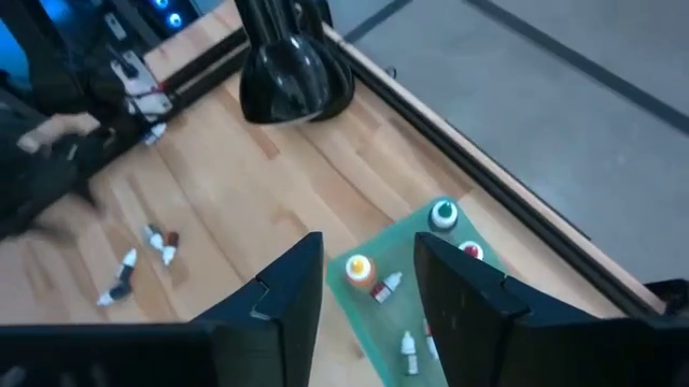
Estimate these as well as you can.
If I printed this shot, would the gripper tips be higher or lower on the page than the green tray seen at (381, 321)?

higher

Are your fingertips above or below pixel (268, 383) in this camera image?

above

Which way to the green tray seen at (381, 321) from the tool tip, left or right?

right

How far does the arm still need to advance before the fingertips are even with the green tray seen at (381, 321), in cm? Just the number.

27.0

